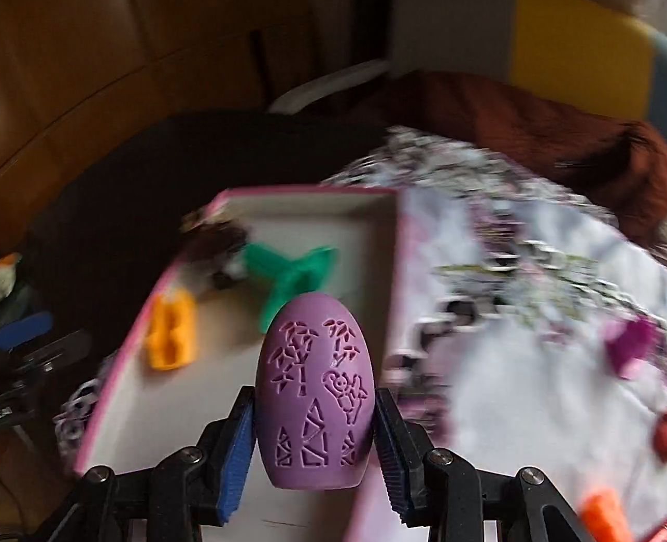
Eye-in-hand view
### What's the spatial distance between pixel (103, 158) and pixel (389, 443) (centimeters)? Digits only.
87.4

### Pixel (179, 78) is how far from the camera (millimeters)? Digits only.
811

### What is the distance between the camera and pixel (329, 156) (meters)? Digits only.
0.398

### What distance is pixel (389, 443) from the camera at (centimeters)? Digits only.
8.2

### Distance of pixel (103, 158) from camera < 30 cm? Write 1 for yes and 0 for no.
0

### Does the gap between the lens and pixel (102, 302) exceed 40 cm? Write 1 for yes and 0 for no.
0

